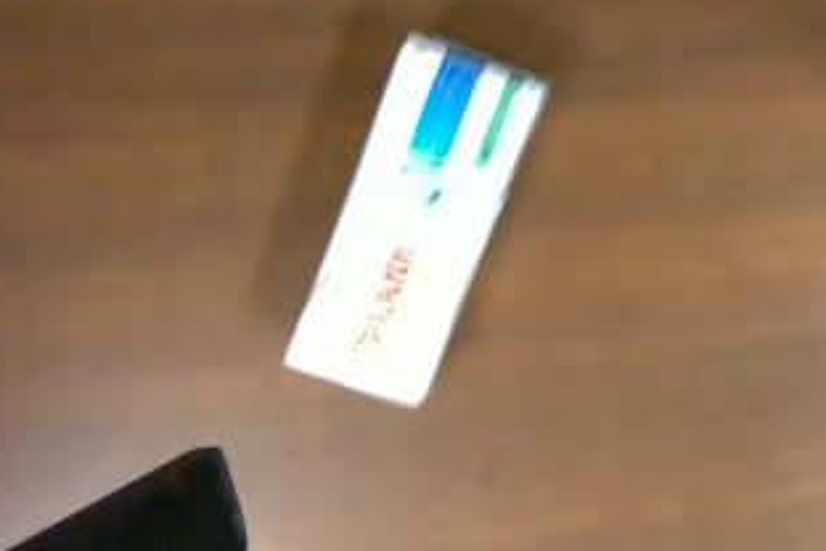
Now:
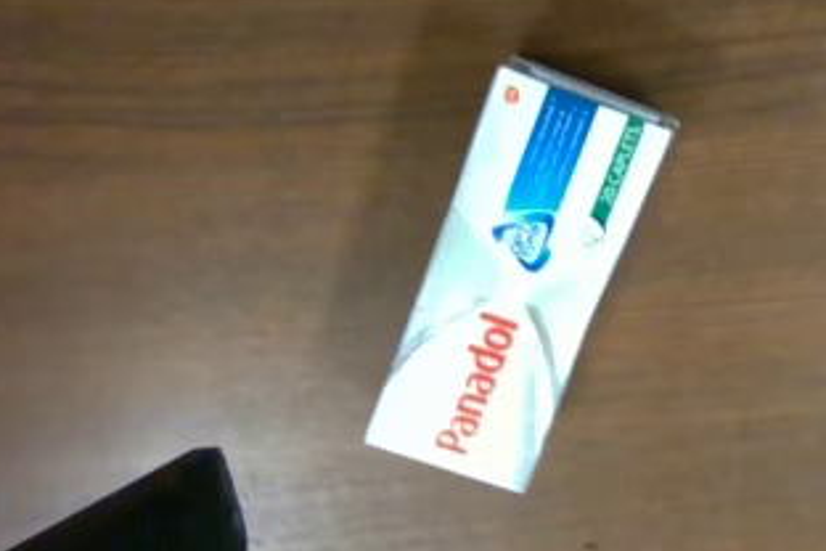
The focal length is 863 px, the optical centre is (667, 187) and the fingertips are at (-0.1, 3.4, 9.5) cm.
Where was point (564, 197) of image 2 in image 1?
[454, 142]
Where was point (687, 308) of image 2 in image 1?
[561, 256]
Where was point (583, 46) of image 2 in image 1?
[477, 37]
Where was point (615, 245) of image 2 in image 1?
[498, 186]
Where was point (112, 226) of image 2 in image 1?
[85, 188]
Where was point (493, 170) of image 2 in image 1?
[399, 120]
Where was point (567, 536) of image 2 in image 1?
[465, 465]
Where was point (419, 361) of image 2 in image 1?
[332, 286]
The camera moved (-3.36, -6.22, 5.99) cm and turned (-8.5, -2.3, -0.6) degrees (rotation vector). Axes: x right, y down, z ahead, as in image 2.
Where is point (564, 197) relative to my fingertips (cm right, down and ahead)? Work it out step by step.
Match in image 1: (454, 142)
Lens distortion: small
Without the rotation = (454, 142) rotated by (8.5, 2.3, 0.6) degrees = (488, 11)
Disparity in y = 11 - 197 = -186 px
Pixels from centre = 11 - 187 = -176 px
Depth = (focal length × move down - pixels from centre × move ahead) / disparity = (863 × (-6.22) - (-176) × 5.99) / (-186) = (-5367.86 - (-1054.24)) / (-186) = -4313.62 / (-186) = 23.2 cm
Right of the camera = (x - centre x) × depth / focal length = (564 - 667) × 23.2 / 863 = -2.8 cm
Down from the camera = (y - centre y) × depth / focal length = (197 - 187) × 23.2 / 863 = 0.3 cm
Offset = (right, down, depth) - fingertips = (-2.8, 0.3, 23.2) - (-0.1, 3.4, 9.5) = (-2.7, -3.1, 13.7) cm
If I closed now, would that point be between the fingertips? no
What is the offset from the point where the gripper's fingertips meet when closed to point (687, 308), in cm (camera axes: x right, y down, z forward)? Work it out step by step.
Match in image 1: (561, 256)
Lens distortion: small
Without the rotation = (561, 256) rotated by (8.5, 2.3, 0.6) degrees = (596, 127)
Disparity in y = 127 - 308 = -181 px
Pixels from centre = 127 - 187 = -60 px
Depth = (focal length × move down - pixels from centre × move ahead) / disparity = (863 × (-6.22) - (-60) × 5.99) / (-181) = (-5367.86 - (-359.4)) / (-181) = -5008.46 / (-181) = 27.7 cm
Right of the camera = (x - centre x) × depth / focal length = (687 - 667) × 27.7 / 863 = 0.6 cm
Down from the camera = (y - centre y) × depth / focal length = (308 - 187) × 27.7 / 863 = 3.9 cm
Offset = (right, down, depth) - fingertips = (0.6, 3.9, 27.7) - (-0.1, 3.4, 9.5) = (0.7, 0.5, 18.2) cm
If I closed now, would that point be between the fingertips? no
